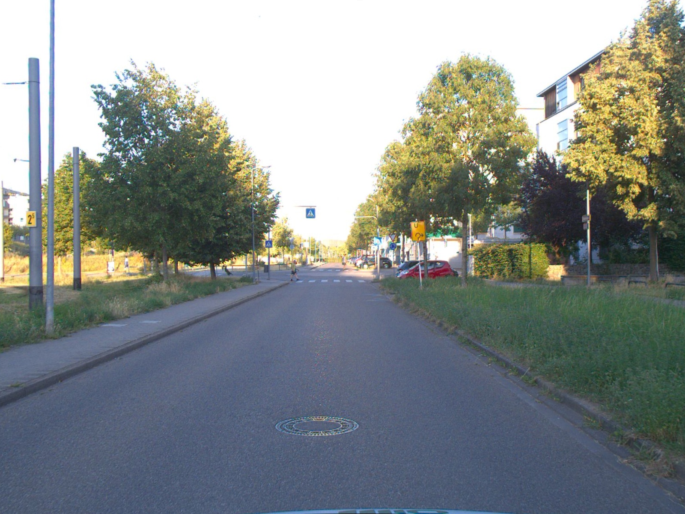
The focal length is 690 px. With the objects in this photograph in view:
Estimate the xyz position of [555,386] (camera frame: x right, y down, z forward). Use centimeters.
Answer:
(242, 140, 779)

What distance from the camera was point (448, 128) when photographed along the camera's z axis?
24758mm

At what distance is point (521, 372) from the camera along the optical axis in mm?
9169

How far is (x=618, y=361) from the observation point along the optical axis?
672cm

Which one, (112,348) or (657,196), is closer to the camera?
(112,348)

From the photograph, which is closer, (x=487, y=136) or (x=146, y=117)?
(x=487, y=136)

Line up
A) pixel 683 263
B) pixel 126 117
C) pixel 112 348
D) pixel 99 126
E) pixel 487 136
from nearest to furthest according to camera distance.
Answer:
pixel 112 348 → pixel 487 136 → pixel 126 117 → pixel 99 126 → pixel 683 263

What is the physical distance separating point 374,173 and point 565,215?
35.4 feet

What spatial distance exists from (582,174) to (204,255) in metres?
26.0

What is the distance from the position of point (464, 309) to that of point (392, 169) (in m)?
23.2

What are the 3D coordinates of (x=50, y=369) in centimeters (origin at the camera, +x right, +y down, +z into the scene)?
(-408, 149, 974)

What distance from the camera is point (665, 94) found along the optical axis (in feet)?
91.8

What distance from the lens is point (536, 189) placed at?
127 ft

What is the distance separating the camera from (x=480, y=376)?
9.27 metres

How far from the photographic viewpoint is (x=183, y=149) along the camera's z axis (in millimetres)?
26918

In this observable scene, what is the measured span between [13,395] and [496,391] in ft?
18.4

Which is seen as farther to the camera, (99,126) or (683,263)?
(683,263)

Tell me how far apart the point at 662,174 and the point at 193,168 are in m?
18.0

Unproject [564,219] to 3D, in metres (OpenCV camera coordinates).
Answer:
(12.35, -1.96, 38.20)

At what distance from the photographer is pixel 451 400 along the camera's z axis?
7626mm

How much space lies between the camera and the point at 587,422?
6.48m

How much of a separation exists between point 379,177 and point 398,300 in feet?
40.1

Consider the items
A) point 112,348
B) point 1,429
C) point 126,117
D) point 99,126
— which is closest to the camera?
point 1,429
